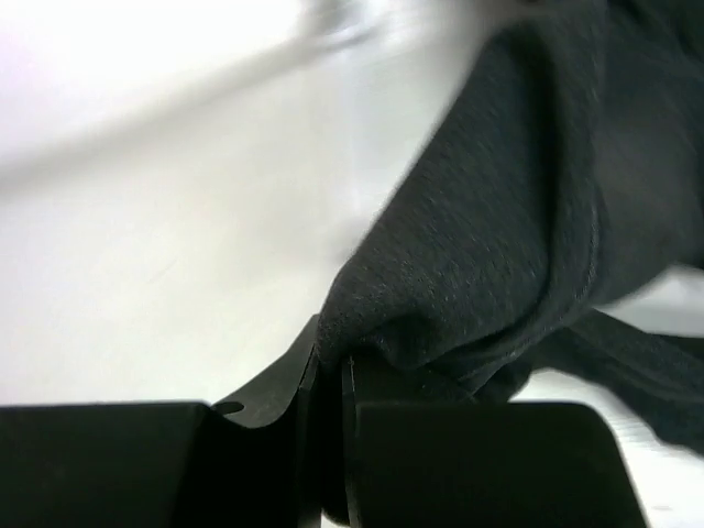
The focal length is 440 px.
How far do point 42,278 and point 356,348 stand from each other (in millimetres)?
387

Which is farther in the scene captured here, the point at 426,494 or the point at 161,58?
the point at 161,58

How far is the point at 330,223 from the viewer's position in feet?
1.143

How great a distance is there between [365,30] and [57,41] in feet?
0.935

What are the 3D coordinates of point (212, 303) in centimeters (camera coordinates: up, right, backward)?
(-3.0, -11.6, -35.8)

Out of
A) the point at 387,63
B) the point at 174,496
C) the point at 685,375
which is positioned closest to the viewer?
the point at 174,496

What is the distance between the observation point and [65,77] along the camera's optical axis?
38.8 centimetres

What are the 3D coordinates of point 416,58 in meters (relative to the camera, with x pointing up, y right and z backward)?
(0.167, 0.050, -0.347)

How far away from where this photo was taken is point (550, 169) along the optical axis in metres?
0.205

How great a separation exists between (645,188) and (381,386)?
262 mm

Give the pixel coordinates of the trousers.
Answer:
(506, 209)

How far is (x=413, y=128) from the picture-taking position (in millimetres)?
343

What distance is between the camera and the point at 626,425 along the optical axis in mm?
311

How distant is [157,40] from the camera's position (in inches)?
14.87

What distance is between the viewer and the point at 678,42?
27.1 centimetres

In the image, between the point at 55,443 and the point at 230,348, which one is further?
the point at 230,348

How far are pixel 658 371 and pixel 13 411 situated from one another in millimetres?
345

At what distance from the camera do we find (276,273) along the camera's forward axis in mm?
352
